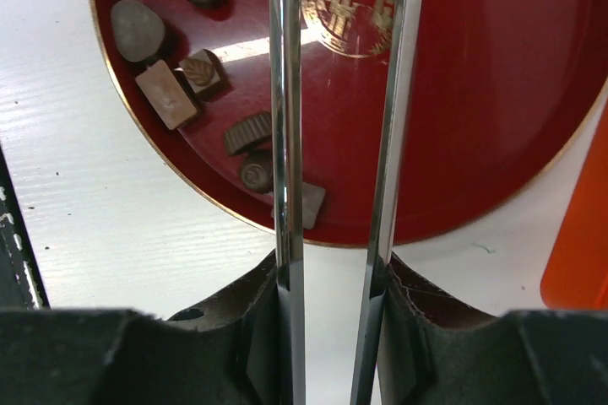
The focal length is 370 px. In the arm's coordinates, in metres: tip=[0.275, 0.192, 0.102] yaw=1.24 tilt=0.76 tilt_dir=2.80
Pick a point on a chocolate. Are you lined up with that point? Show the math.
Chocolate: pixel (170, 100)
Going straight down, the gripper lands at: (332, 211)
Gap right in the picture ≈ -0.096 m
Gap up in the picture ≈ 0.070 m
Picture right, in the arm's axes = (cos(yaw), sin(yaw)) = (cos(1.24), sin(1.24)) = (0.325, 0.946)
Picture up, in the arm's axes = (-sin(yaw), cos(yaw)) = (-0.946, 0.325)
Move = gap right × picture right + gap up × picture up = -0.096 × (0.325, 0.946) + 0.070 × (-0.946, 0.325) = (-0.097, -0.068) m
New position = tip + move = (0.275, 0.192) + (-0.097, -0.068) = (0.178, 0.124) m
Length of the move = √((-0.097)² + (-0.068)²) = 0.118 m
Lined up (within 0.02 m)? 0.118 ≥ 0.02, so no
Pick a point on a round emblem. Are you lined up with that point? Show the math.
Round emblem: pixel (354, 21)
Going straight down, the gripper lands at: (332, 211)
Gap right in the picture ≈ 0.014 m
Gap up in the picture ≈ 0.118 m
Picture right, in the arm's axes = (cos(yaw), sin(yaw)) = (cos(1.24), sin(1.24)) = (0.325, 0.946)
Picture up, in the arm's axes = (-sin(yaw), cos(yaw)) = (-0.946, 0.325)
Move = gap right × picture right + gap up × picture up = 0.014 × (0.325, 0.946) + 0.118 × (-0.946, 0.325) = (-0.107, 0.052) m
New position = tip + move = (0.275, 0.192) + (-0.107, 0.052) = (0.168, 0.244) m
Length of the move = √((-0.107)² + 0.052²) = 0.119 m
Lined up (within 0.02 m)? 0.119 ≥ 0.02, so no
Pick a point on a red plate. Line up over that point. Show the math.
Red plate: pixel (518, 56)
Going straight down, the gripper lands at: (332, 211)
Gap right in the picture ≈ 0.115 m
Gap up in the picture ≈ 0.098 m
Picture right, in the arm's axes = (cos(yaw), sin(yaw)) = (cos(1.24), sin(1.24)) = (0.325, 0.946)
Picture up, in the arm's axes = (-sin(yaw), cos(yaw)) = (-0.946, 0.325)
Move = gap right × picture right + gap up × picture up = 0.115 × (0.325, 0.946) + 0.098 × (-0.946, 0.325) = (-0.055, 0.141) m
New position = tip + move = (0.275, 0.192) + (-0.055, 0.141) = (0.220, 0.333) m
Length of the move = √((-0.055)² + 0.141²) = 0.151 m
Lined up before the move (within 0.02 m)? 0.151 ≥ 0.02, so no
